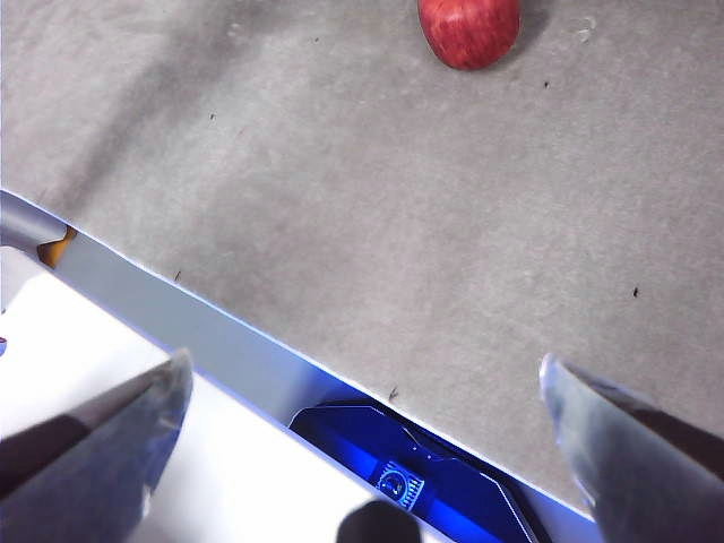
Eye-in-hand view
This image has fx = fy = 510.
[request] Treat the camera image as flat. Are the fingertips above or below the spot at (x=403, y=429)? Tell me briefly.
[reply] The fingertips appear above the spot at (x=403, y=429) in the camera image.
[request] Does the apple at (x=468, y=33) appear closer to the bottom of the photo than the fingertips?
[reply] No.
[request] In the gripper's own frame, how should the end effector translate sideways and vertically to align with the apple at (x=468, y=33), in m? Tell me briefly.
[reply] It's 0.07 m to the right and 0.10 m up.
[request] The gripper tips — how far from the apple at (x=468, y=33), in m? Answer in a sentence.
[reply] The straight-line distance between the gripper tips and the apple at (x=468, y=33) is 0.30 m.
